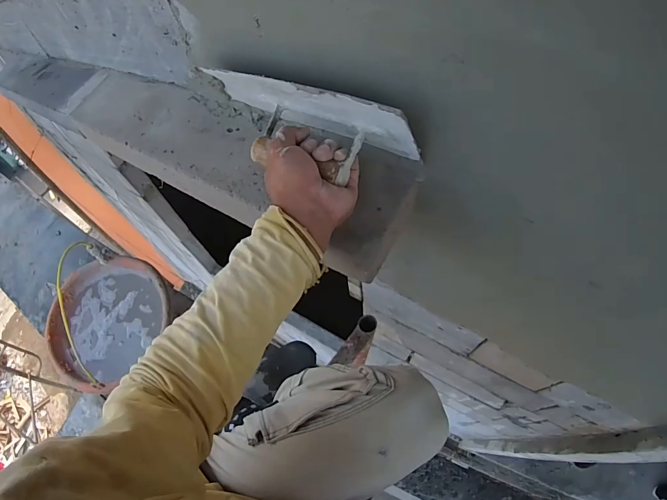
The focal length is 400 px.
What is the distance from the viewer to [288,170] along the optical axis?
1.151 feet

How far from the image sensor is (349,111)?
0.363 meters

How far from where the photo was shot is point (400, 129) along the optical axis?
355 mm

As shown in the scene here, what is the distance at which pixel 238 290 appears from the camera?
1.050 feet

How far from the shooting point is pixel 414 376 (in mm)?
415

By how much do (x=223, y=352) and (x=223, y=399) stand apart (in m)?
0.044

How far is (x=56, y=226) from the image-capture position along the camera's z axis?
94.9 centimetres

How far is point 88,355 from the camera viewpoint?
2.049 ft

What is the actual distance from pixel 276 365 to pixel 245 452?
1.048 feet

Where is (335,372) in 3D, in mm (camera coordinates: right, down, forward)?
(5, 139, 437)

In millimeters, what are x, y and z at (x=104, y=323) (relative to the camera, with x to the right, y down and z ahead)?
(-423, 146, 645)

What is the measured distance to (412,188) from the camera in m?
0.437

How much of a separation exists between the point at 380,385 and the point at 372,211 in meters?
0.185

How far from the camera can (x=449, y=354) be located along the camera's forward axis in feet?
3.168

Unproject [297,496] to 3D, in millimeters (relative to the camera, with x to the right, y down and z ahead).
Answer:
(-30, 281, 387)
